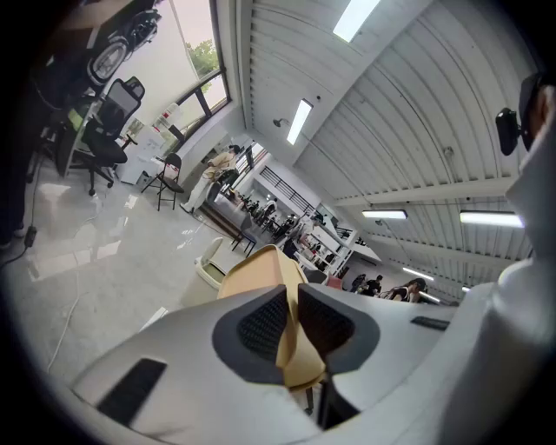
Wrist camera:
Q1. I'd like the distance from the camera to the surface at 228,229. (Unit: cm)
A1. 331.5 cm

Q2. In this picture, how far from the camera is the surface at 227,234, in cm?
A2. 320.3 cm

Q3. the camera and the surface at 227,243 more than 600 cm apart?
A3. No

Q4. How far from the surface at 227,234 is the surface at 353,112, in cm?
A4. 360.1 cm

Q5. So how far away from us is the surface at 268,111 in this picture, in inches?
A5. 106.0 in

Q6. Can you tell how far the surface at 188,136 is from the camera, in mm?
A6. 2363 mm

